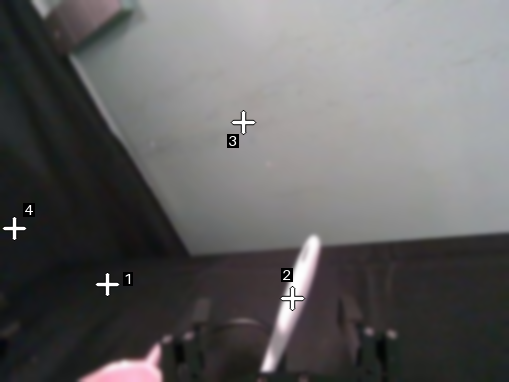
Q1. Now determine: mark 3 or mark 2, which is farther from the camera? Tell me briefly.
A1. The more distant is mark 3.

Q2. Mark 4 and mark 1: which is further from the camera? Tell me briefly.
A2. I think mark 4.

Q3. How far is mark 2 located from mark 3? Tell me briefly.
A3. ~621 millimeters

